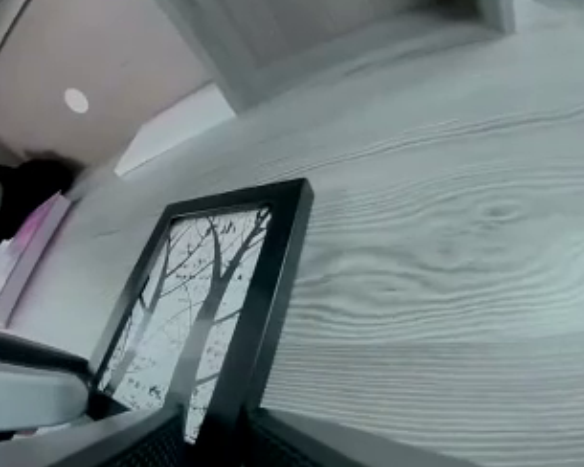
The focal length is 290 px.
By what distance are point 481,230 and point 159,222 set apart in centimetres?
18.0

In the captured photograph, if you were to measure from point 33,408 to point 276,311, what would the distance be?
0.125 metres

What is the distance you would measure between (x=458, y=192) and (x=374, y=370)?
3.54 inches

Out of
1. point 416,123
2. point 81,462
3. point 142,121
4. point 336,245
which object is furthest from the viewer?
point 142,121

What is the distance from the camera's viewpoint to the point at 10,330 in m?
0.243

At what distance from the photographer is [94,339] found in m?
0.168

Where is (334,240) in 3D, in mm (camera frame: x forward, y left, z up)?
(144, -21, -3)

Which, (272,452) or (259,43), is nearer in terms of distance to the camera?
(272,452)

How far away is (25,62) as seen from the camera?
0.319 meters

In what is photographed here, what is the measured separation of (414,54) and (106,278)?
0.321 metres

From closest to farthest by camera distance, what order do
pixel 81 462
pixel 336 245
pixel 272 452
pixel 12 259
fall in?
pixel 81 462 → pixel 272 452 → pixel 336 245 → pixel 12 259

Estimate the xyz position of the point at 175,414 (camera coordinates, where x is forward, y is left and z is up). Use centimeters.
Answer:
(8.7, 4.0, -6.6)

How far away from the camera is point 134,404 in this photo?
0.365 feet

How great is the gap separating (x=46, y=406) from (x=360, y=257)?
16.4 cm

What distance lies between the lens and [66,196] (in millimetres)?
454

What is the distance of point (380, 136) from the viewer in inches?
7.04

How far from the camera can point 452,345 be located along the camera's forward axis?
96 millimetres

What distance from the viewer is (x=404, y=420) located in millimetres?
86

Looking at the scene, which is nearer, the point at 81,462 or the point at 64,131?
the point at 81,462

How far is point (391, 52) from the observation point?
0.244m

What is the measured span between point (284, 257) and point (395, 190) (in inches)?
2.61

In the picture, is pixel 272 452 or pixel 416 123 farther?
pixel 416 123

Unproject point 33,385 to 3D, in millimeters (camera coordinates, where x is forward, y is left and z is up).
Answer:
(86, 114, -68)
